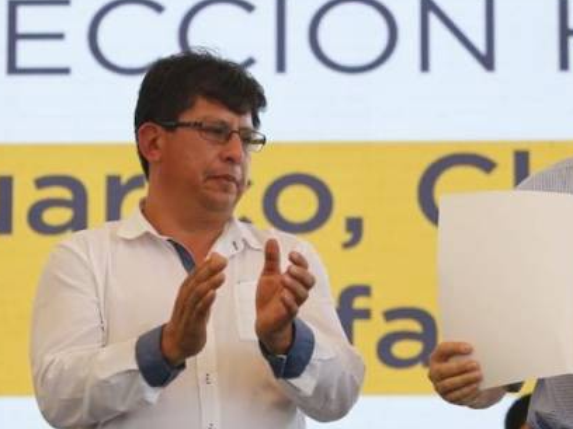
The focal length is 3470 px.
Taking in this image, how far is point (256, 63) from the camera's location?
946cm

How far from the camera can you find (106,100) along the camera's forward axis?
9469 mm

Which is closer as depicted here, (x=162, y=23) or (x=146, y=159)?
(x=146, y=159)

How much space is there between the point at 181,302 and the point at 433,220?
3.98 meters

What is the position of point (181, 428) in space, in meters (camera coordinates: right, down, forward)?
(-0.18, 0.36, 5.85)

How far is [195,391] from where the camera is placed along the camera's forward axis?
591 cm

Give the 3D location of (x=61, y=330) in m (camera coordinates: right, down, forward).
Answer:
(-0.39, 0.20, 5.93)

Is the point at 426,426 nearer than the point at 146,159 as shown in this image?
No

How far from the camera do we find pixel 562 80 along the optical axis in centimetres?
940

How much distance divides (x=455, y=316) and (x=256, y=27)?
3.81m

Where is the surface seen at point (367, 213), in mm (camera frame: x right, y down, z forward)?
(218, -2, 9383)

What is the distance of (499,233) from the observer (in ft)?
18.8

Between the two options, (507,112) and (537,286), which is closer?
(537,286)

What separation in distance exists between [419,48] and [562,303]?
3.90m

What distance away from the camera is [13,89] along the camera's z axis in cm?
953

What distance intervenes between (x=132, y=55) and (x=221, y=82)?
3.35 meters

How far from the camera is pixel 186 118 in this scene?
6147 millimetres

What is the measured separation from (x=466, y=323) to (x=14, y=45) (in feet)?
13.2

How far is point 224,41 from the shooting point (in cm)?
952

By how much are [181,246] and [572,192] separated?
721 mm

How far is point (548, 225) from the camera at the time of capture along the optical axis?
5656mm
